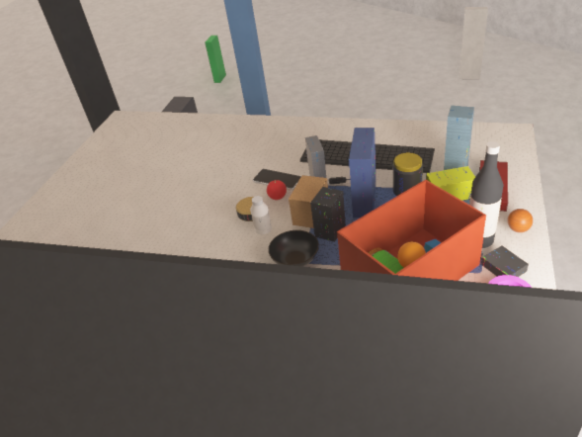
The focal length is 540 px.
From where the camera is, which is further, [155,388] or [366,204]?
[366,204]

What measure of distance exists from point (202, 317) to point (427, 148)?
1.038 metres

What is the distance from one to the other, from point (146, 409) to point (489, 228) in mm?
1000

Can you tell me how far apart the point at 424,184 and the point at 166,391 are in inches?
32.49

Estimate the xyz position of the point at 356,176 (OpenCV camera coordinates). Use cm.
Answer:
(18.0, -11.6, 149.0)

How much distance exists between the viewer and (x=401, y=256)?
49.78 inches

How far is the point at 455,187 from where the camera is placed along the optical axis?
155.3 centimetres

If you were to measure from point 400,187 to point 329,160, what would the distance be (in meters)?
0.305

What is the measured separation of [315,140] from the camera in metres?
1.611

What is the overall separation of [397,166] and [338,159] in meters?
0.284

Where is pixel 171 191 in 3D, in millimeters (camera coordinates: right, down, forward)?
(-388, -89, 1808)

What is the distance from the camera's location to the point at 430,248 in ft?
4.526

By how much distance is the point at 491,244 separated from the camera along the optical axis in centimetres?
142.9

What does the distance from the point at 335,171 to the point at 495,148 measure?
62.5 cm

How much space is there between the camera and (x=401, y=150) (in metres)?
1.798

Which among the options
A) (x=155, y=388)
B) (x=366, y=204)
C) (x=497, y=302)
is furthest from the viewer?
(x=366, y=204)

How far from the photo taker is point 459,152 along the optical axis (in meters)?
1.616

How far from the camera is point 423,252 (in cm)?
126.1

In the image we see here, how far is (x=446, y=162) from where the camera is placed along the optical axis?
165.5 centimetres

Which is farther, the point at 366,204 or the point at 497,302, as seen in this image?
the point at 366,204

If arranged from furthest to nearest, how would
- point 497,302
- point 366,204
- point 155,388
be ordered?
point 366,204 > point 155,388 > point 497,302

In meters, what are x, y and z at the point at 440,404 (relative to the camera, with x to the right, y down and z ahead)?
(0.304, 0.379, 1.081)
